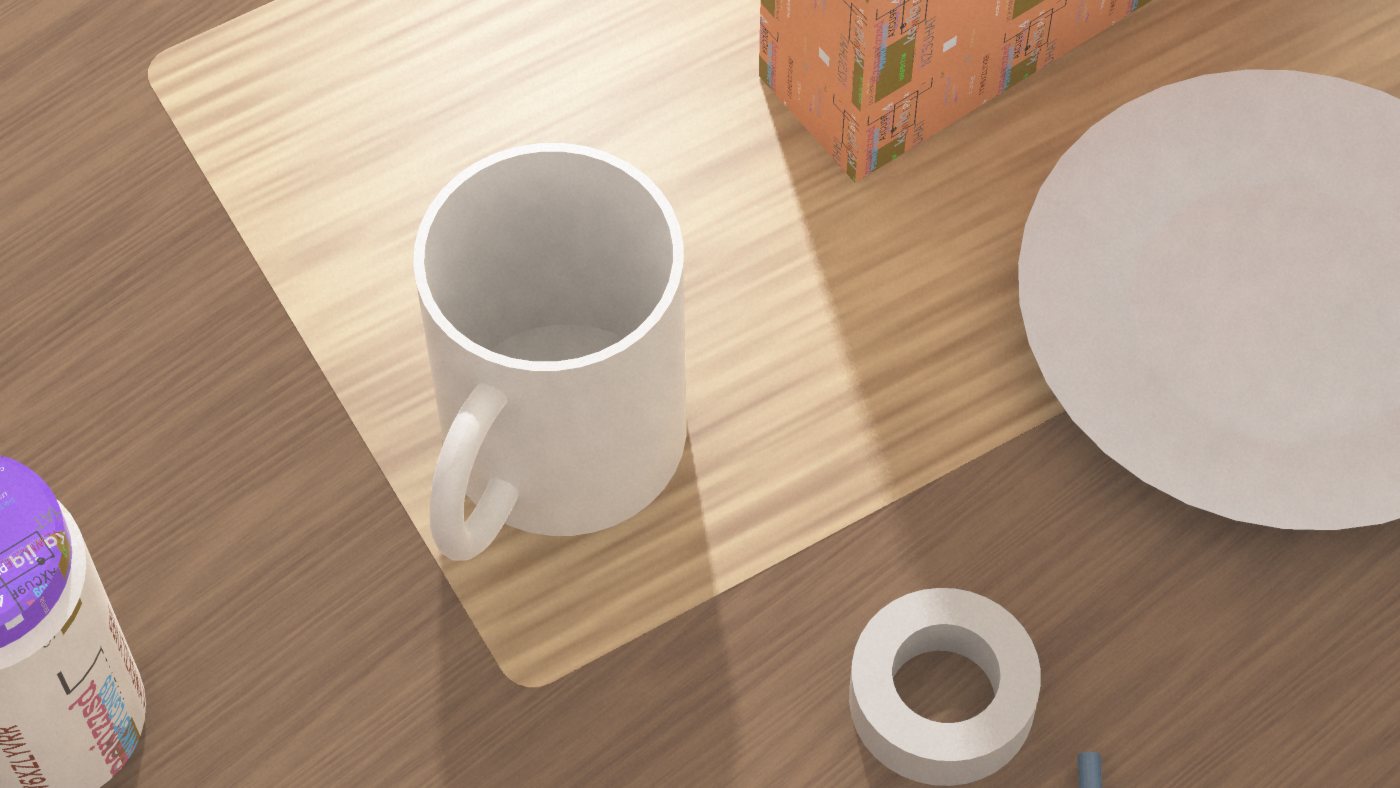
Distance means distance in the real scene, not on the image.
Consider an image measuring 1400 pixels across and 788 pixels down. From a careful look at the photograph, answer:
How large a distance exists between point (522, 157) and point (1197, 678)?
25.6cm

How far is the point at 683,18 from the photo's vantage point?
100.1cm

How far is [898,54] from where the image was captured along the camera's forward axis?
91.7 centimetres

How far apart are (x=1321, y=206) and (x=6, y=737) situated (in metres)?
0.452

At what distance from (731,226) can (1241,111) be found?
0.174 meters

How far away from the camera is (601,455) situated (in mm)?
862

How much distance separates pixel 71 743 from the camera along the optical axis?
0.824 metres

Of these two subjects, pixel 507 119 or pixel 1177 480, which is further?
pixel 507 119

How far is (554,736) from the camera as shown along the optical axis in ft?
2.852

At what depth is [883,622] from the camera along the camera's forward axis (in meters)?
0.866

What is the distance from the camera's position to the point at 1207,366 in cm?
92.6

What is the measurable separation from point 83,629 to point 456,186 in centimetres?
16.6

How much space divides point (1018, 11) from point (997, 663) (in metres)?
0.222

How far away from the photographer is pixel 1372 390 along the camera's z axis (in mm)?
922

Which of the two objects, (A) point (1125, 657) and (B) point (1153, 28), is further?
(B) point (1153, 28)

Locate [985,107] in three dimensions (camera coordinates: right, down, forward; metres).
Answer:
(0.096, -0.097, 0.981)

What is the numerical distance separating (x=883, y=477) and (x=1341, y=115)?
0.202 m

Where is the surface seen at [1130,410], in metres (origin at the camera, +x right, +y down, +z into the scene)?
(0.135, 0.005, 0.910)

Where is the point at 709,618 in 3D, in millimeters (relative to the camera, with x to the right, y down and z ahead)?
(3, 69, 888)

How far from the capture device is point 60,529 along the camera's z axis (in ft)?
2.527
